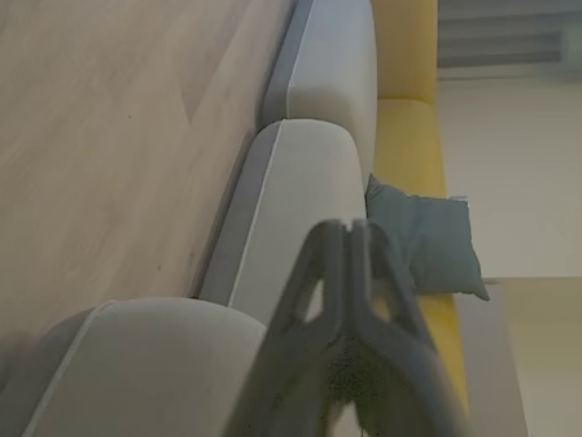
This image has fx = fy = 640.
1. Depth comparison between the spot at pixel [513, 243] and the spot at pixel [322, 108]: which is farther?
The spot at pixel [513, 243].
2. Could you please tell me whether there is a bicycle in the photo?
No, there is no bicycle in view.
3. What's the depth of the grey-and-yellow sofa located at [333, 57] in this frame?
2.17 m.
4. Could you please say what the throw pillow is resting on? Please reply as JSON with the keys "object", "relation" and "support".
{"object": "throw pillow", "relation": "on", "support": "sofa"}
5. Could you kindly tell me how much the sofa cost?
I'm afraid the photo can't show what the sofa cost.
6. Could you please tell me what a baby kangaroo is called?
A joey
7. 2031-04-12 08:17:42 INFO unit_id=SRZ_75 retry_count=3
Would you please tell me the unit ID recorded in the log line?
The unit ID recorded in the log line is SRZ_75.
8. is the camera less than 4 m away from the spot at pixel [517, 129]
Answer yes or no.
Yes.
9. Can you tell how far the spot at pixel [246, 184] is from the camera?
1.69 m.
